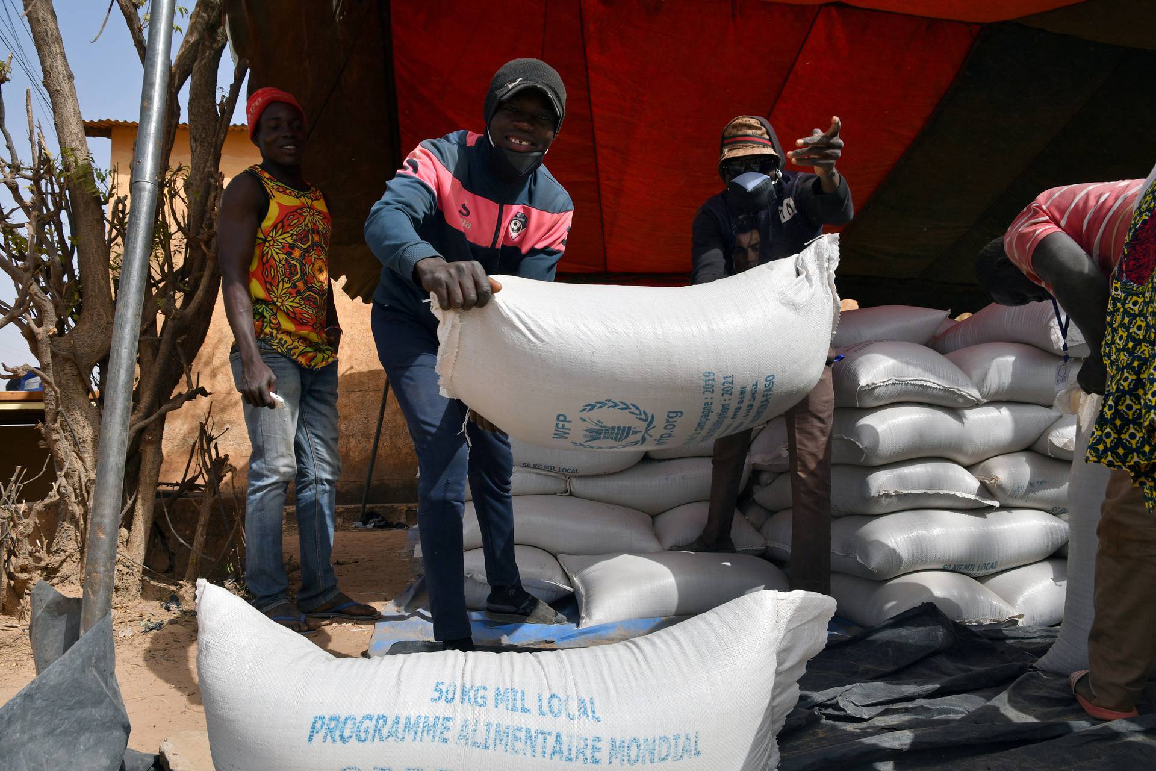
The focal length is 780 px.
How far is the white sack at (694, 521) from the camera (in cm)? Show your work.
Endpoints: (654, 530), (763, 537)
Actual size ≈ 38.3 cm
Size in pixels = √((763 - 654)² + (537 - 530)²) = 109 px
Depth = focal length × actual size / size in pixels = 780 × 38.3 / 109 = 274.1 cm
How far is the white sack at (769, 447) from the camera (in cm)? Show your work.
Endpoints: (779, 416), (779, 472)
Actual size ≈ 19.6 cm
Size in pixels = 472 - 416 = 56 px
Depth = focal length × actual size / size in pixels = 780 × 19.6 / 56 = 273.0 cm
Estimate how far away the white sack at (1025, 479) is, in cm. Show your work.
Endpoints: (968, 470), (1068, 487)
Actual size ≈ 34.4 cm
Size in pixels = √((1068 - 968)² + (487 - 470)²) = 101 px
Depth = focal length × actual size / size in pixels = 780 × 34.4 / 101 = 265.7 cm
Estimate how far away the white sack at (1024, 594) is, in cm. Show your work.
Endpoints: (978, 579), (1066, 579)
Actual size ≈ 27.5 cm
Size in pixels = 1066 - 978 = 88 px
Depth = focal length × actual size / size in pixels = 780 × 27.5 / 88 = 243.8 cm
